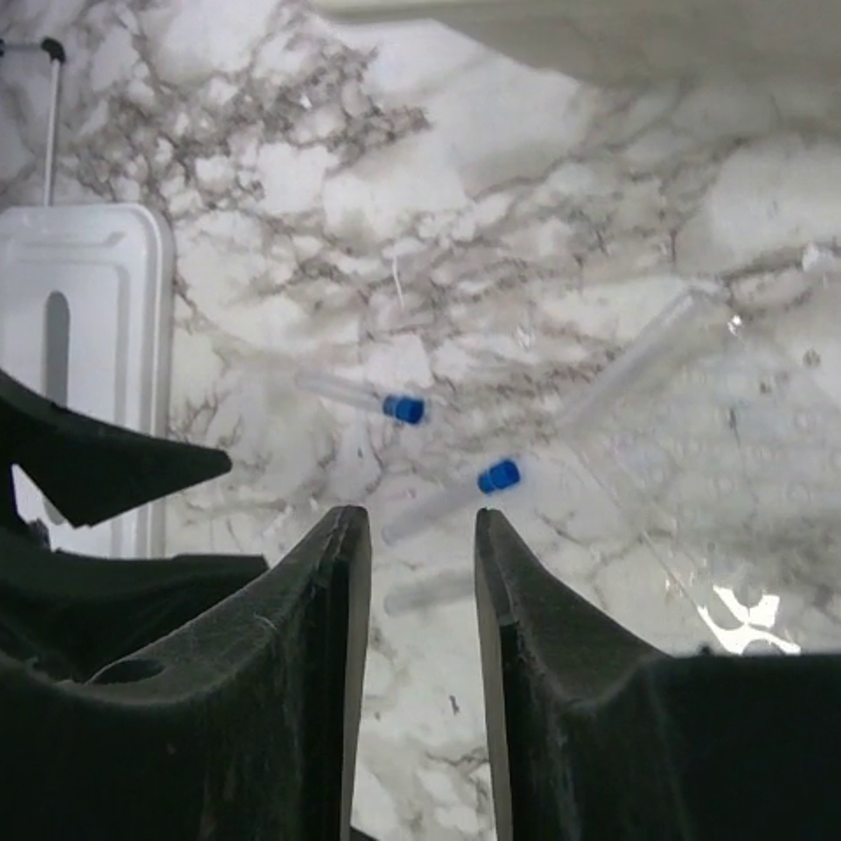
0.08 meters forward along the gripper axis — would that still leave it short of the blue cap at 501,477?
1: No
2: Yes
2
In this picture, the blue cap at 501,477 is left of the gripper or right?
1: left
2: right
2
